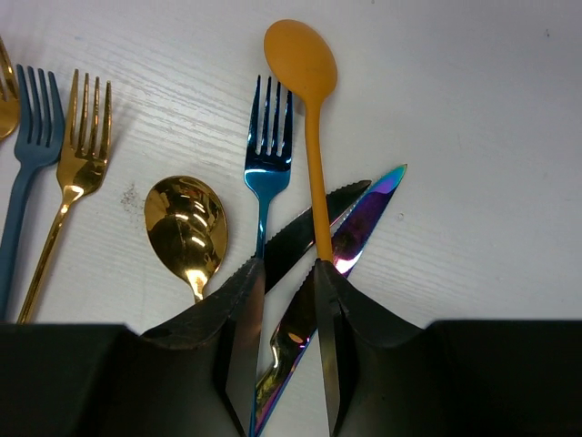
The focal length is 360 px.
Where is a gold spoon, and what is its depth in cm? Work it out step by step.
Location: (183, 209)
Edge pixels: (155, 186), (219, 265)
Size in pixels = √((219 - 155)² + (265 - 186)²) = 102 px
Actual size ≈ 4.8 cm
Distance from the camera = focal length · actual size / size in pixels = 360 · 4.8 / 102 = 16.9 cm
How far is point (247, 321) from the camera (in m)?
0.10
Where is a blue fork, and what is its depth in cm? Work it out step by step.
Location: (267, 164)
Edge pixels: (245, 165), (289, 170)
Size in pixels = √((289 - 245)² + (170 - 165)²) = 44 px
Actual size ≈ 2.3 cm
Distance from the camera = focal length · actual size / size in pixels = 360 · 2.3 / 44 = 18.8 cm
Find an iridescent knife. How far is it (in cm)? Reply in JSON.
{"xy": [296, 330], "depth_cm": 18.6}
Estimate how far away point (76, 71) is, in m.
0.17
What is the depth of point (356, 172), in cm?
19.0
